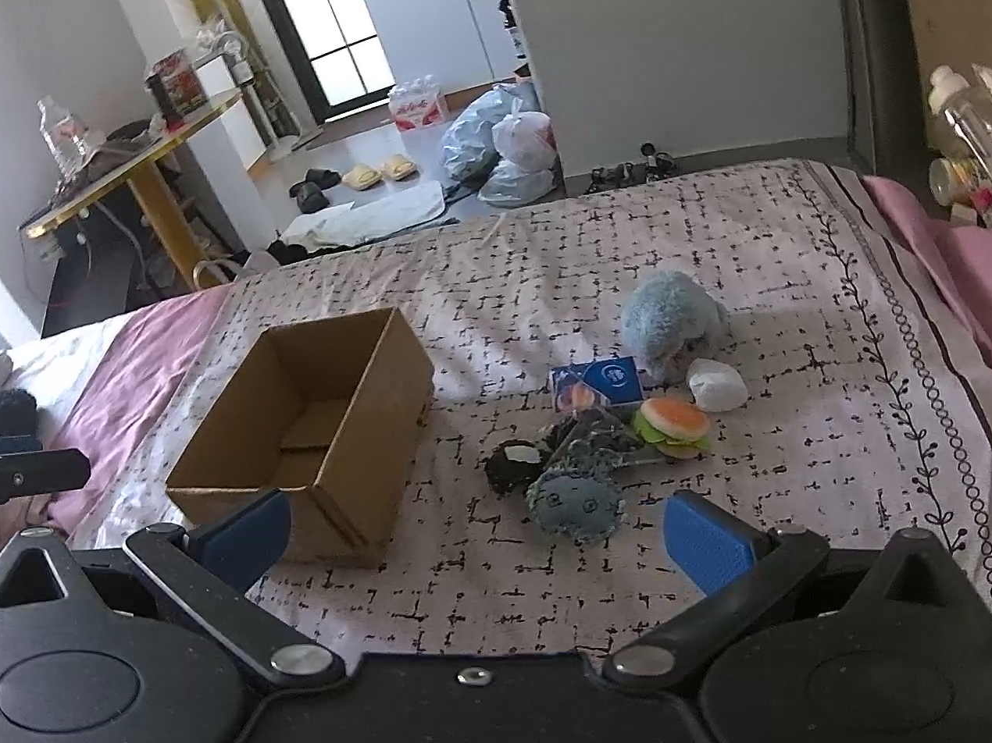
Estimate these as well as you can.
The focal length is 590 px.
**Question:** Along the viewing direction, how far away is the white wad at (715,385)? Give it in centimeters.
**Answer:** around 43cm

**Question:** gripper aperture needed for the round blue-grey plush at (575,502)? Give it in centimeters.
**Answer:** around 4cm

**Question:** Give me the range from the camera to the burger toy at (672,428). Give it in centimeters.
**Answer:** around 39cm

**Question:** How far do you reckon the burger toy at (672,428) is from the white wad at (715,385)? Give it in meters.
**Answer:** around 0.07m

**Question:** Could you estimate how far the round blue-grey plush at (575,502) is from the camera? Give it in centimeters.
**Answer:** around 38cm

